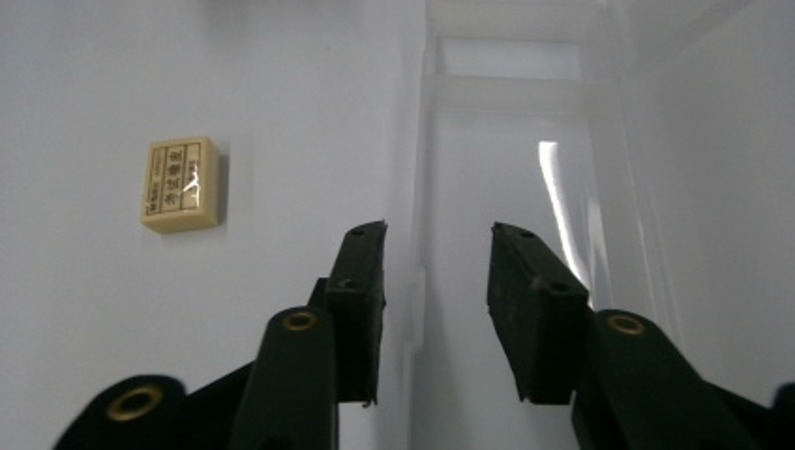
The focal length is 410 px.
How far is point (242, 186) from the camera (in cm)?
15.8
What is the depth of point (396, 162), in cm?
16.0
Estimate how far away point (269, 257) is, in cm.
14.6
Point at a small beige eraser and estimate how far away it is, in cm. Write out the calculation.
Position in the image: (180, 184)
Opposite edges: (180, 139), (180, 229)
Size in pixels = 229 − 139 = 90 px
Real size ≈ 3.4 cm
Depth = focal length × real size / size in pixels = 410 × 3.4 / 90 = 15.5 cm
